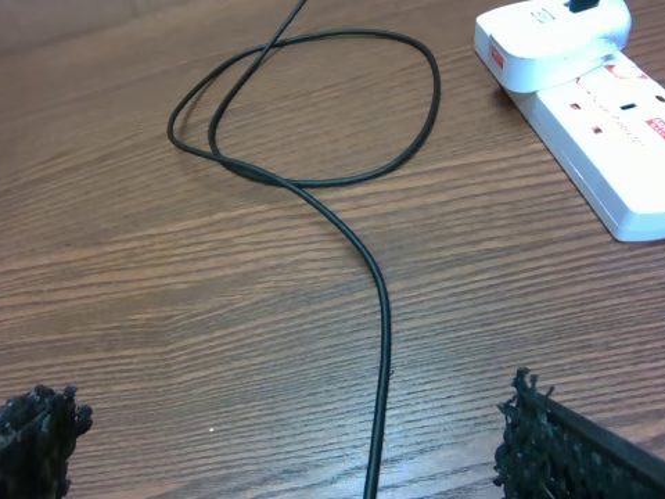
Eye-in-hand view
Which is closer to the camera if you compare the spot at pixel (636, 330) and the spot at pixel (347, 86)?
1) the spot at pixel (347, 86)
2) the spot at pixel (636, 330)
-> 2)
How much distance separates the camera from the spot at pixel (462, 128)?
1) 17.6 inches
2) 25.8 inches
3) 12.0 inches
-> 3)
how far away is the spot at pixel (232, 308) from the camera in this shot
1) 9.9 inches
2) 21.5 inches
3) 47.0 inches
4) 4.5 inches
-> 1)
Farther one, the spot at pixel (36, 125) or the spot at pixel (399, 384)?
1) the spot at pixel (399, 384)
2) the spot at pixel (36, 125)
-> 2)
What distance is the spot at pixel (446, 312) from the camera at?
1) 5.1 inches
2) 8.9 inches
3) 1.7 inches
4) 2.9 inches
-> 2)
